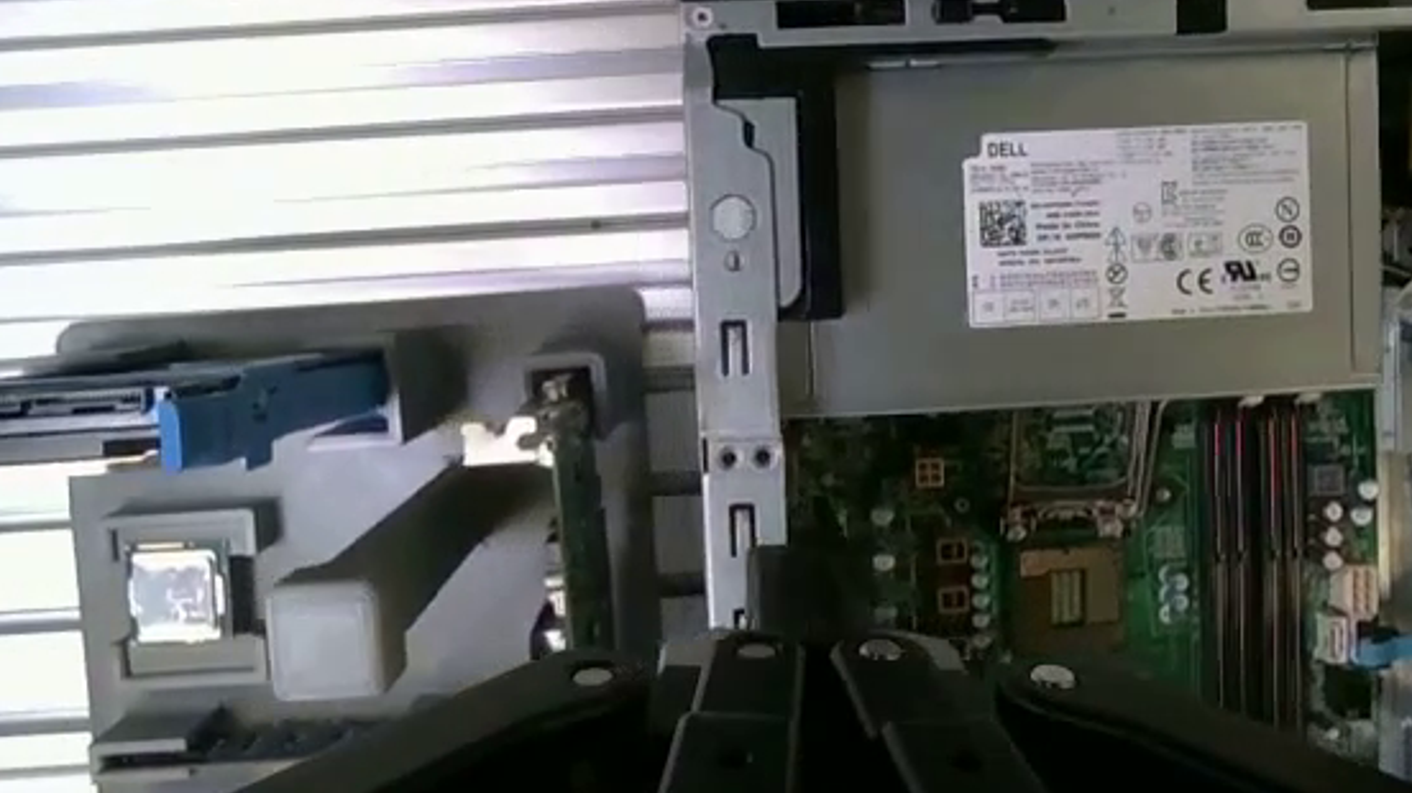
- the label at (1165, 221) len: 7.7 cm
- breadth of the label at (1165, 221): 4.2 cm
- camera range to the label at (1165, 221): 22.3 cm
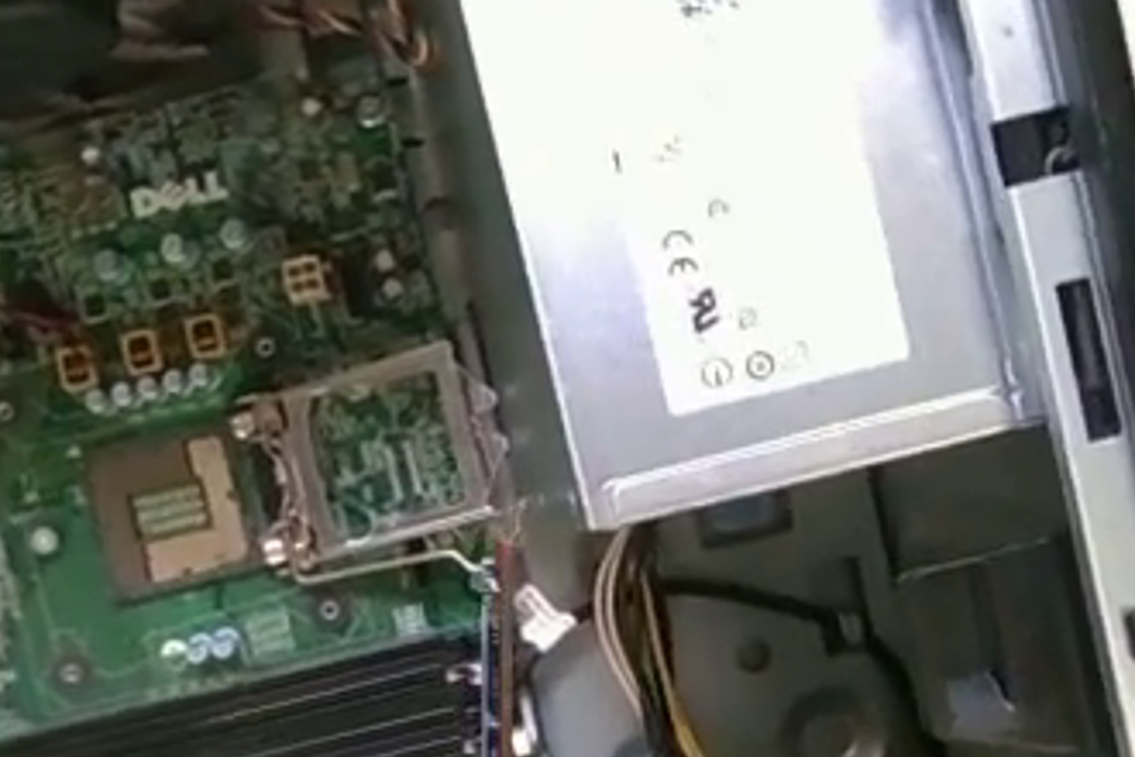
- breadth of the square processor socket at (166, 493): 4.1 cm
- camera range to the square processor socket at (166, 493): 37.8 cm
